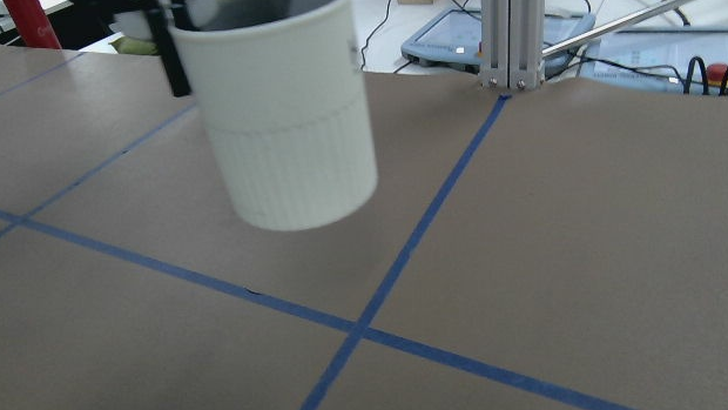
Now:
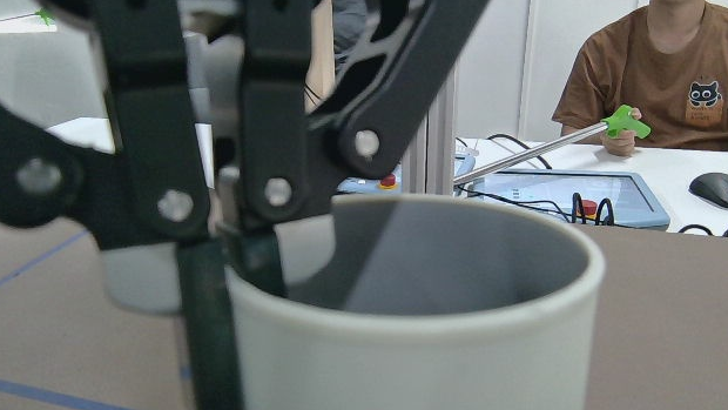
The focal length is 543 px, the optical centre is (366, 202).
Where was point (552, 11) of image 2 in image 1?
out of view
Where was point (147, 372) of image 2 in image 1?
[216, 240]
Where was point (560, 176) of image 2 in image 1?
[696, 34]
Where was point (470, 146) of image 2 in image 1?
[593, 0]
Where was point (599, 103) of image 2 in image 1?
out of view
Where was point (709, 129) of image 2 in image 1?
out of view
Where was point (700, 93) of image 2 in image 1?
out of view
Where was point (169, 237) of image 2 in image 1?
on the gripper
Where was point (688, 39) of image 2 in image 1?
out of view
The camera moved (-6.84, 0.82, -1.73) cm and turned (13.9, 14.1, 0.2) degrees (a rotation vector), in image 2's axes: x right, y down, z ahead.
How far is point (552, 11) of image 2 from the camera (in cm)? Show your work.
Same point in image 1: out of view, so can't triangulate
Depth ≈ 229.9 cm
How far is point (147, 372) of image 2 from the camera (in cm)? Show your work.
Same point in image 1: (216, 240)
Lens distortion: small
Corrected for the turn = (216, 240) rotated by (-13.9, -14.1, -0.2) degrees = (45, 391)
Parallax in x = 45 − 147 = -102 px
Pixels from centre = 45 − 366 = -321 px
Depth = (focal length × move right − pixels from centre × move ahead) ÷ parallax = (543 × (-6.84) − (-321) × (-1.73)) ÷ (-102) = (-3714.12 − 555.33) ÷ (-102) = -4269.45 ÷ (-102) = 41.9 cm
